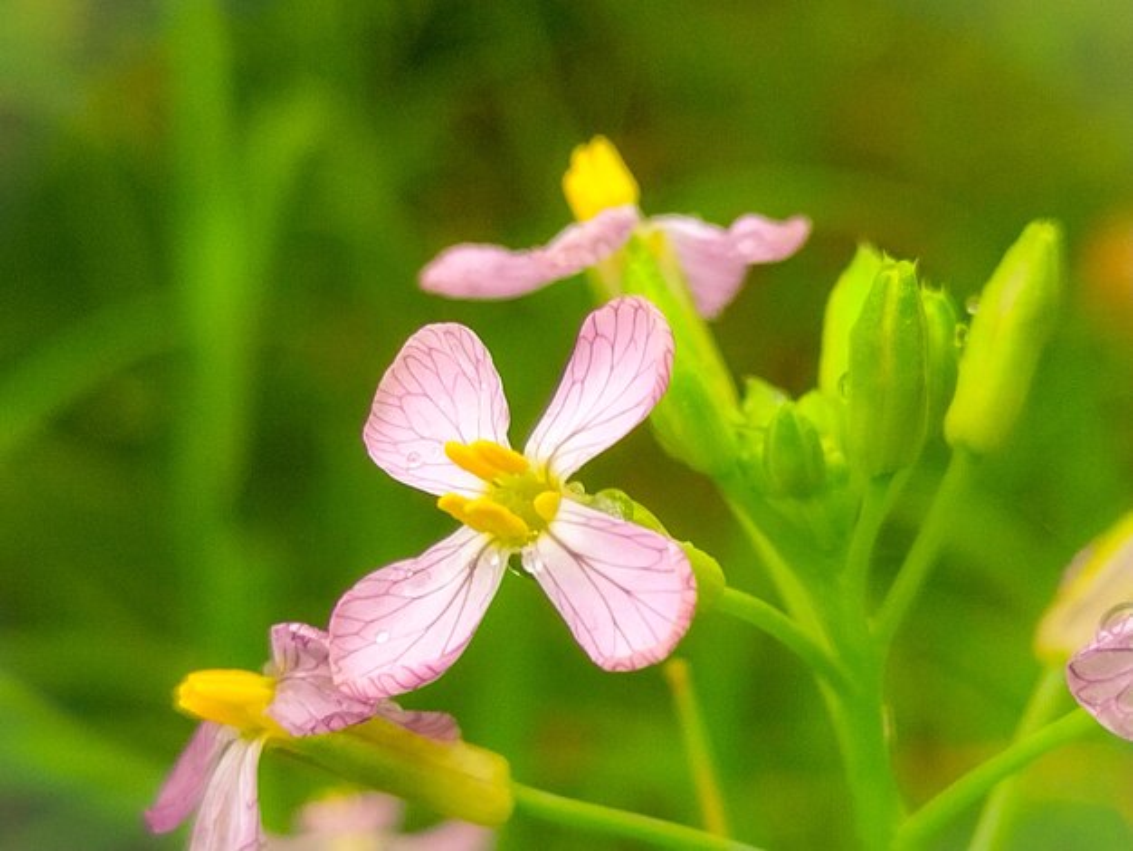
(1) depth of the green stem seen at (923,547)
Solution: Measured from the camera, the green stem seen at (923,547) is 0.117 meters away.
(2) Looking at the picture, what's the actual width of the pink flower seen at (514,507)?
Solution: The width of the pink flower seen at (514,507) is 0.021 meters.
(3) the flower bud seen at (1007,341) how wide
Solution: In reality, the flower bud seen at (1007,341) is 0.004 meters wide.
